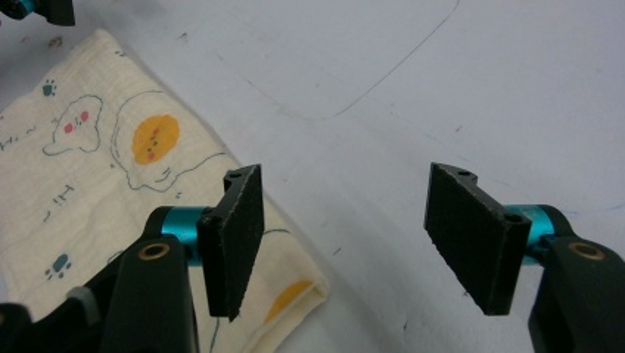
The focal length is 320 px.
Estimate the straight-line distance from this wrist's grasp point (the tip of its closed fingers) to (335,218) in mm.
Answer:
47

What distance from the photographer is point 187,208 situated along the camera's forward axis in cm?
8.2

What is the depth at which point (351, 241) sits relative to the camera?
0.150 metres

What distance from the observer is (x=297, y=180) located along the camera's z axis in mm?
172

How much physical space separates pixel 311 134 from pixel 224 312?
0.128 metres

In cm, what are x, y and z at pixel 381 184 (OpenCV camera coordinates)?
(3.4, 0.4, 15.9)

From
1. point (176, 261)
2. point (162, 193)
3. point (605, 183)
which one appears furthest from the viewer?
point (162, 193)

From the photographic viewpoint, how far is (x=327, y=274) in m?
0.145

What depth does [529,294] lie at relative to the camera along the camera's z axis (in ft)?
0.403

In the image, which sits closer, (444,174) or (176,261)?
(176,261)

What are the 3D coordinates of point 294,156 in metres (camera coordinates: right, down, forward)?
(-0.010, -0.011, 0.180)

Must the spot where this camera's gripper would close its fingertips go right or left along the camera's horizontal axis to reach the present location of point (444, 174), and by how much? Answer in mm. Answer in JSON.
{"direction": "right", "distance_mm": 28}

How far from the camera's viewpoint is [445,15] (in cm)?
20.1

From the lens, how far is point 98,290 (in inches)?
2.49

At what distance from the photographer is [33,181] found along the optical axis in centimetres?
22.3

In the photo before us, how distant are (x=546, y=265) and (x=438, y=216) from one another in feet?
0.105

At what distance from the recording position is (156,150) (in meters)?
0.182

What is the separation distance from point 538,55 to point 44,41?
1.382 feet

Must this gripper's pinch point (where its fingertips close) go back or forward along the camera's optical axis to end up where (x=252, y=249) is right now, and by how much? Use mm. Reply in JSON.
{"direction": "back", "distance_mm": 26}

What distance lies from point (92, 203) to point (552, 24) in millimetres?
292

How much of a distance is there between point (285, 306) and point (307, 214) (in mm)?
50

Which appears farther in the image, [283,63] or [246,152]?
[283,63]

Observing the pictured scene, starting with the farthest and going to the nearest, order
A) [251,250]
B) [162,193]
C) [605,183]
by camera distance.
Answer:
[162,193] → [605,183] → [251,250]

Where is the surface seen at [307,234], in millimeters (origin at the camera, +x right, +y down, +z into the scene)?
(-2, 29, 157)

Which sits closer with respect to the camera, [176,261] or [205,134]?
[176,261]

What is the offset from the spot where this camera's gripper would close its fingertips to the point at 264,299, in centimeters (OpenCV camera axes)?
(-2.7, 4.2, 1.3)

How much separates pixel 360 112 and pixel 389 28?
0.227 feet
